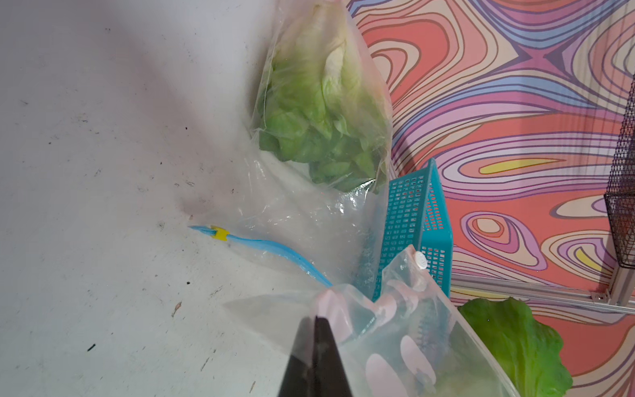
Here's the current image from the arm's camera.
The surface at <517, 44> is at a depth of 0.44 m.
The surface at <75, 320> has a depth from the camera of 0.16 m.
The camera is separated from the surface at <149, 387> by 0.20 m.
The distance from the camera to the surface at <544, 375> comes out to 0.25 m.
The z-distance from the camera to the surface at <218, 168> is 0.25 m.
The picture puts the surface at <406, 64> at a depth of 0.51 m.
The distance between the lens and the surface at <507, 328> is 0.26 m.
